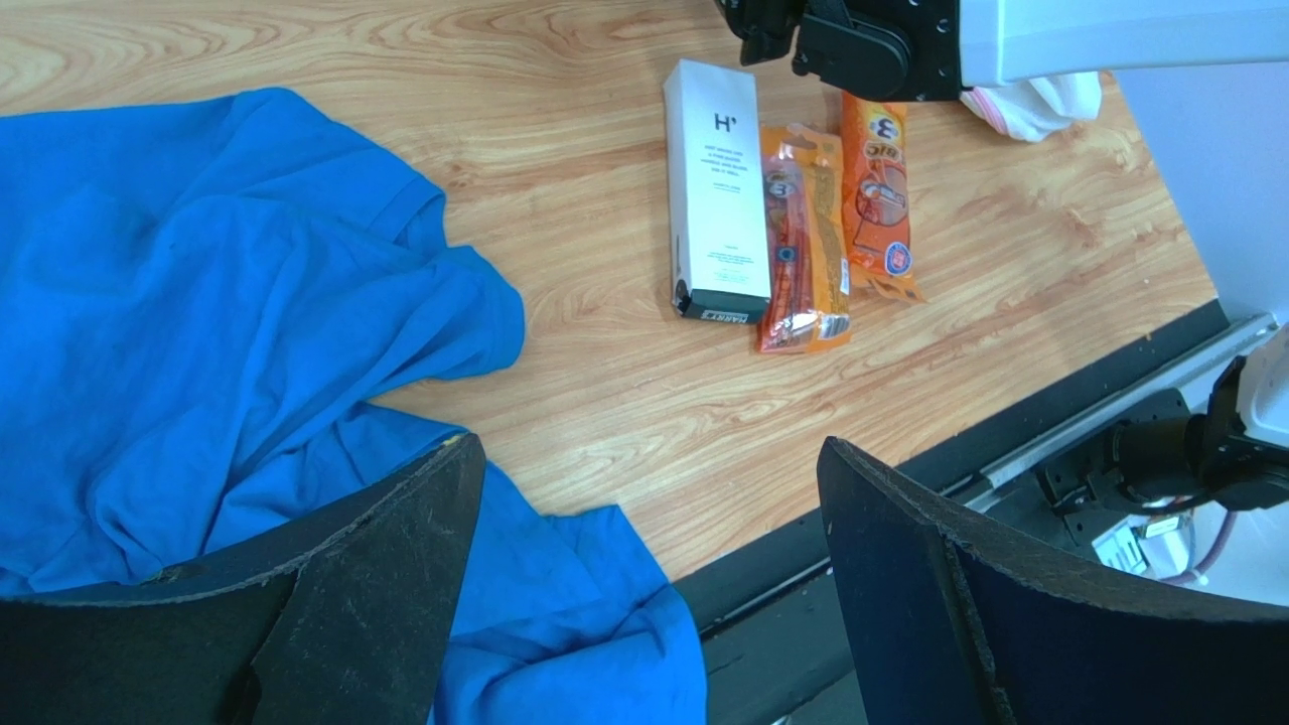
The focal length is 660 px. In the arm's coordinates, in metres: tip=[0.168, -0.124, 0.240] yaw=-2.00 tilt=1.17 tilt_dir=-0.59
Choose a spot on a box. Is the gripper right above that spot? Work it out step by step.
Box: pixel (709, 94)
Where the gripper would land: (507, 504)
Gap right in the picture ≈ 0.110 m
Gap up in the picture ≈ 0.270 m
Picture right, in the arm's axes = (cos(yaw), sin(yaw)) = (cos(-2.00), sin(-2.00)) = (-0.416, -0.909)
Picture up, in the arm's axes = (-sin(yaw), cos(yaw)) = (0.909, -0.416)
Move = gap right * picture right + gap up * picture up = 0.110 * (-0.416, -0.909) + 0.270 * (0.909, -0.416) = (0.200, -0.212) m
Target = tip + move = (0.168, -0.124) + (0.200, -0.212) = (0.368, -0.336) m
Length of the move = sqrt(0.200^2 + (-0.212)^2) = 0.291 m
Lined up (within 0.02 m)? 0.291 >= 0.02, so no
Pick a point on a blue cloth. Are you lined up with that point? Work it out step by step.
Blue cloth: pixel (239, 288)
Where the gripper would land: (507, 504)
Gap right in the picture ≈ -0.138 m
Gap up in the picture ≈ 0.096 m
Picture right, in the arm's axes = (cos(yaw), sin(yaw)) = (cos(-2.00), sin(-2.00)) = (-0.416, -0.909)
Picture up, in the arm's axes = (-sin(yaw), cos(yaw)) = (0.909, -0.416)
Move = gap right * picture right + gap up * picture up = -0.138 * (-0.416, -0.909) + 0.096 * (0.909, -0.416) = (0.145, 0.086) m
Target = tip + move = (0.168, -0.124) + (0.145, 0.086) = (0.313, -0.038) m
Length of the move = sqrt(0.145^2 + 0.086^2) = 0.169 m
Lined up (within 0.02 m)? 0.169 >= 0.02, so no
